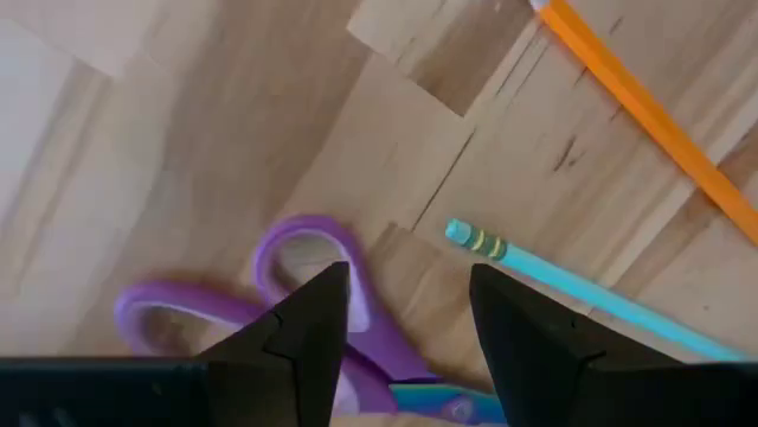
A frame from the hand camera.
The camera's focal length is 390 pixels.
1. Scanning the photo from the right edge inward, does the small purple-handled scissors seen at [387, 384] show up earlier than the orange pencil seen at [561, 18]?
no
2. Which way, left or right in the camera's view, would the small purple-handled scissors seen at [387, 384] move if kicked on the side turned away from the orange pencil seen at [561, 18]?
right
